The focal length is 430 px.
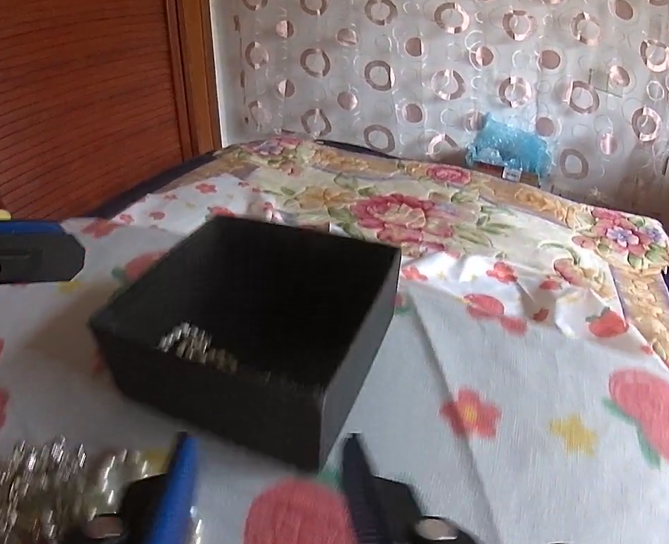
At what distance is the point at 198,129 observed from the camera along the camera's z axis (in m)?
1.354

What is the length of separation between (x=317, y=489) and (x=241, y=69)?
2317 millimetres

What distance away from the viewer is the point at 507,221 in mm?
1092

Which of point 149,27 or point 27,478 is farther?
point 149,27

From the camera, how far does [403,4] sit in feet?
5.548

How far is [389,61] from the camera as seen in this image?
1.855 meters

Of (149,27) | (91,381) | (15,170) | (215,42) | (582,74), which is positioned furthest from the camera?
(215,42)

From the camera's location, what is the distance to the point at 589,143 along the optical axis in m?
1.664

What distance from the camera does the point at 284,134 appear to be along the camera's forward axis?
88.01 inches

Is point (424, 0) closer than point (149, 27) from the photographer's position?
No

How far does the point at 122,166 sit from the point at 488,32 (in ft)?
5.232

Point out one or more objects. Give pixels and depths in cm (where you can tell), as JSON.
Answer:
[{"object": "strawberry-print sheet", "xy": [517, 428], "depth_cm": 21.3}, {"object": "silvery chain", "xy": [193, 347]}]

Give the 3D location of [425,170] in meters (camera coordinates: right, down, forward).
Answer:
(0.292, -0.325, 1.335)

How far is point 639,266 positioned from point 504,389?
102.6 centimetres

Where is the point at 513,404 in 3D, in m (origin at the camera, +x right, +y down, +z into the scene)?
(0.105, 0.072, 0.227)

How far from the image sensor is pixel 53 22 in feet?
2.414

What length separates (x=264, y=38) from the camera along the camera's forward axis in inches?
78.05

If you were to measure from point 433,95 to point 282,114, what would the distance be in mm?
789
